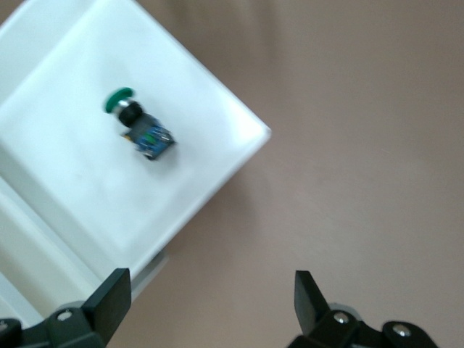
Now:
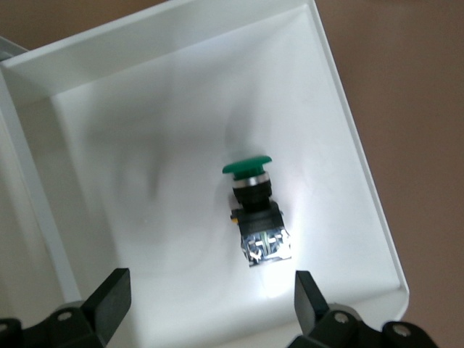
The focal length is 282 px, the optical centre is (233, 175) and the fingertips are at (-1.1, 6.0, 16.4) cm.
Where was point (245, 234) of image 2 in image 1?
[136, 141]
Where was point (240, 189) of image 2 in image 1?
[120, 115]
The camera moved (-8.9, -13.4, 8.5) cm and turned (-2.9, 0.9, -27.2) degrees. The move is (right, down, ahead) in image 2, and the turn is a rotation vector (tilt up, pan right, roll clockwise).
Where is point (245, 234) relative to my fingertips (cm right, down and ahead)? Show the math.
Match in image 1: (136, 141)
Lens distortion: small
Corrected for the turn = (136, 141) rotated by (2.9, -0.9, 27.2) degrees = (160, 84)
Parallax in y = 84 - 234 = -150 px
Pixels from centre = 84 - 175 = -91 px
Depth = (focal length * move down - pixels from centre * move ahead) / parallax = (282 * (-13.4) - (-91) * 8.5) / (-150) = (-3778.8 - (-773.5)) / (-150) = -3005.3 / (-150) = 20.0 cm
Right of the camera = (x - centre x) * depth / focal length = (245 - 233) * 20.0 / 282 = 0.9 cm
Down from the camera = (y - centre y) * depth / focal length = (234 - 175) * 20.0 / 282 = 4.2 cm
Offset = (right, down, depth) - fingertips = (0.9, 4.2, 20.0) - (-1.1, 6.0, 16.4) = (2.0, -1.8, 3.6) cm
Between the fingers? no
